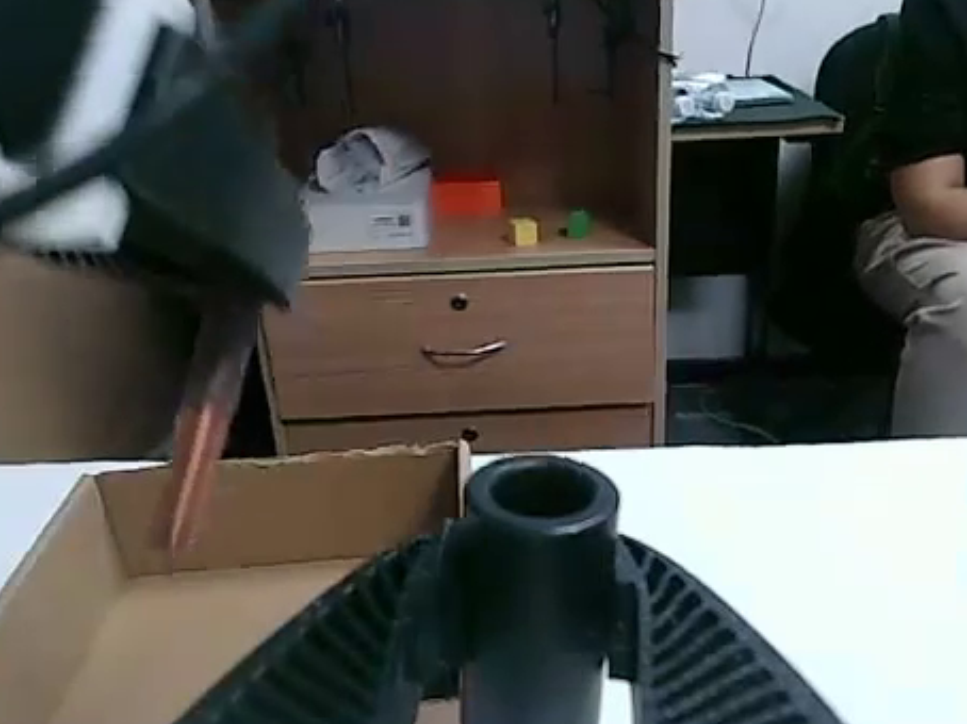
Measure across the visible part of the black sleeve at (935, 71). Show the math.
Physical size ≈ 10.4 cm
Opposite edges: (889, 71), (965, 71)
Size in pixels = 965 − 889 = 76 px
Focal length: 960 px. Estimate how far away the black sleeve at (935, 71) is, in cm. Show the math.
Depth = focal length × physical size ÷ size in pixels = 960 × 10.4 ÷ 76 = 131.4 cm
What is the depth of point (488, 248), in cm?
111.8
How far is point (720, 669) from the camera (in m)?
0.10
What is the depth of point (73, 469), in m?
0.47
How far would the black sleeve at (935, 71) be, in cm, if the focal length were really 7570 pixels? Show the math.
Depth = focal length × physical size ÷ size in pixels = 7570 × 10.4 ÷ 76 = 1035.9 cm
